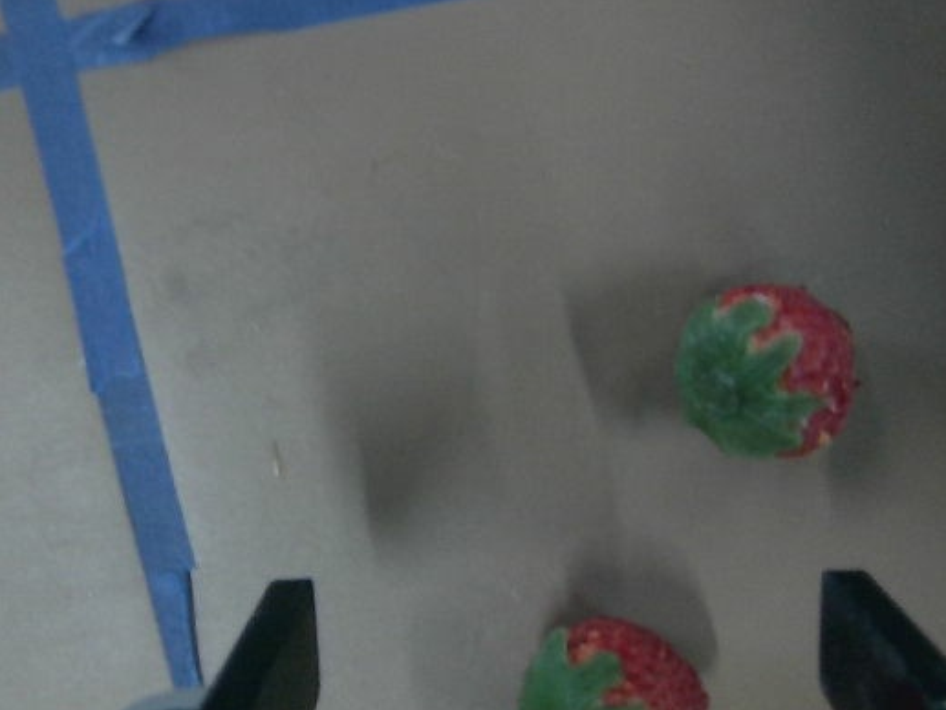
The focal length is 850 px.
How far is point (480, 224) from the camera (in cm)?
16.5
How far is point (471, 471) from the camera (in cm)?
17.0
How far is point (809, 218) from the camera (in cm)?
17.1
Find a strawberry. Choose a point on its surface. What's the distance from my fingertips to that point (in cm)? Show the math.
Where the fingertips would meet: pixel (563, 597), depth ≈ 16.0 cm
Strawberry: pixel (608, 672), depth ≈ 15.4 cm
Forward = object depth - fingertip depth = 15.4 - 16.0 = -0.6 cm
Right of the fingertips ≈ 0.8 cm
Down from the fingertips ≈ 1.1 cm
Total distance = √(forward² + right² + down²) = √((-0.6)² + 0.8² + 1.1²) = 1.5 cm
